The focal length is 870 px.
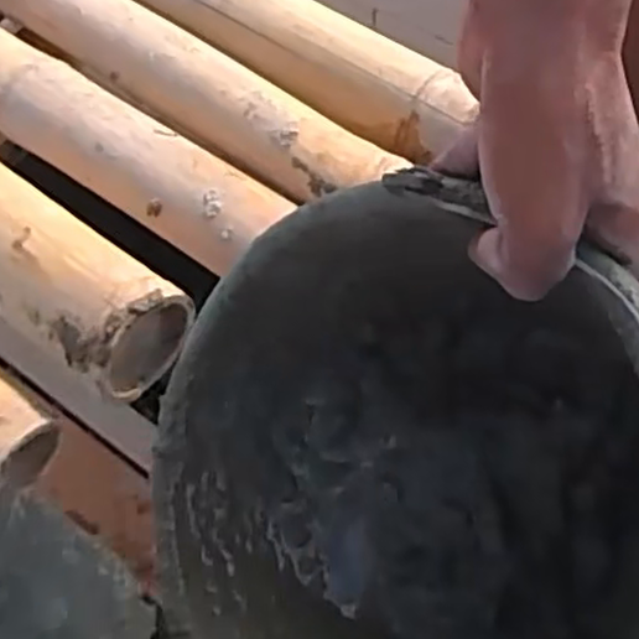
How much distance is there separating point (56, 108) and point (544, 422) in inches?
15.83

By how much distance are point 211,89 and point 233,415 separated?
0.891 feet

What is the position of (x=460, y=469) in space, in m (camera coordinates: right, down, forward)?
(0.071, 0.074, 0.456)

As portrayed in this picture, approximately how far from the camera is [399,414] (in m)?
0.48

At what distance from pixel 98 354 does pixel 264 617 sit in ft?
0.59

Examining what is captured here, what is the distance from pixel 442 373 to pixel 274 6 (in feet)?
1.09

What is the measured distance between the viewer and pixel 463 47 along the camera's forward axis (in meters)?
0.29

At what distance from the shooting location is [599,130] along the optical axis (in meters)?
0.27

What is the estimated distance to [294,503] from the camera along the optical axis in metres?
0.47

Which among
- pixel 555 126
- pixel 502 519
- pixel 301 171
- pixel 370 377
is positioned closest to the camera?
pixel 555 126

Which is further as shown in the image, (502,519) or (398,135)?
(398,135)

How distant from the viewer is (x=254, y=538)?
1.502 feet

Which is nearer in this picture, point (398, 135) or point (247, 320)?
point (247, 320)

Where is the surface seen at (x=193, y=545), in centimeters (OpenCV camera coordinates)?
(-5.9, 10.5, 44.2)

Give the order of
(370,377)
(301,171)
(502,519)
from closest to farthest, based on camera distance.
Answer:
(502,519), (370,377), (301,171)

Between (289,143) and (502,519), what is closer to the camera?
(502,519)

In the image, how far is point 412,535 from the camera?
45.0 cm

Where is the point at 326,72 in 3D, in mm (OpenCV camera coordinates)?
(5, -183, 626)

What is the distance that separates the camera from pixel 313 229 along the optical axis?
1.328 ft

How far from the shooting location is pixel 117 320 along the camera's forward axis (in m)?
0.53

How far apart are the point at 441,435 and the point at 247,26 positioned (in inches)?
13.97

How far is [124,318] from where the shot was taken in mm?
529

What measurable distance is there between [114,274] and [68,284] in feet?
0.10
